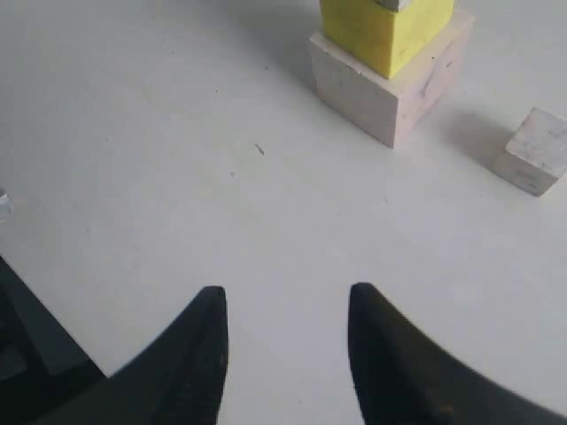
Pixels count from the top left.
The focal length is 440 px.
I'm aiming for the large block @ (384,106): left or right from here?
Right.
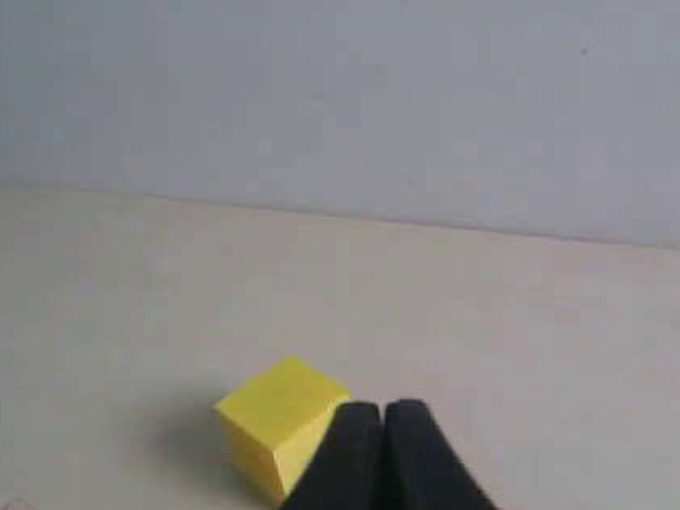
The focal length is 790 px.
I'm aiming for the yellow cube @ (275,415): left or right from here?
Left.
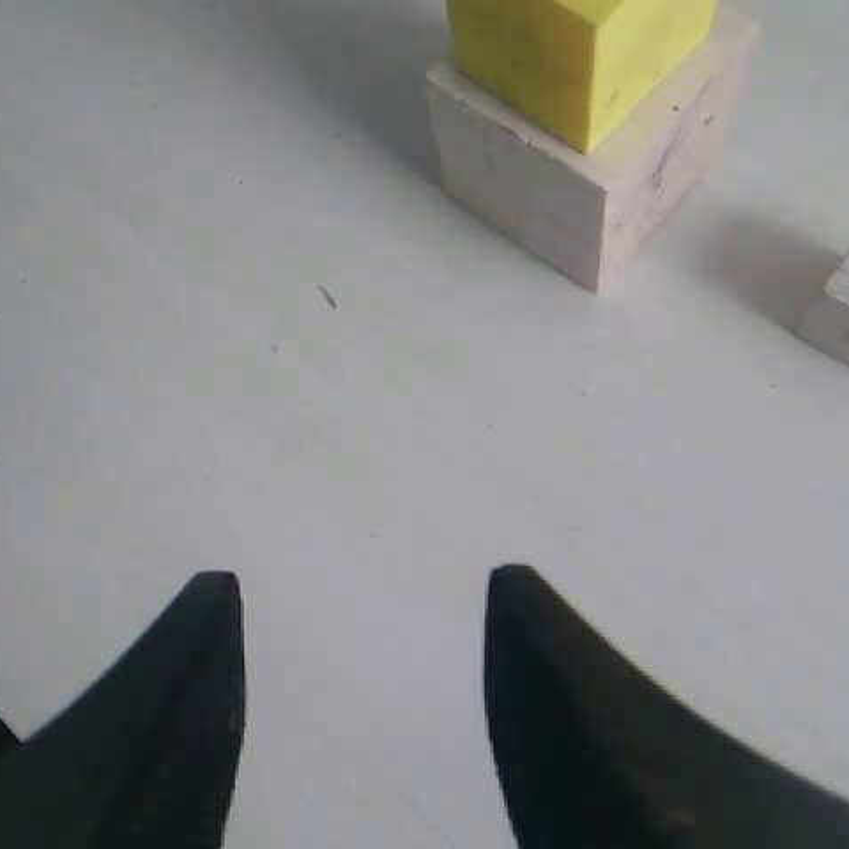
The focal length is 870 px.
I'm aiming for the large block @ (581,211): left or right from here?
Right.
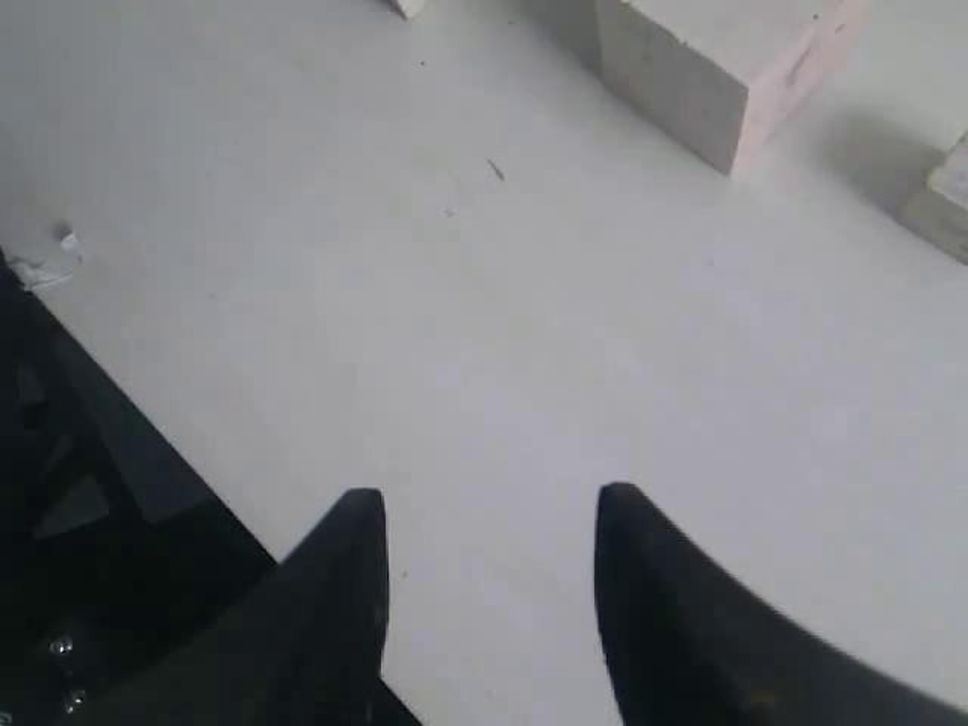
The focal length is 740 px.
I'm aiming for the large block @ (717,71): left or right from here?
Right.
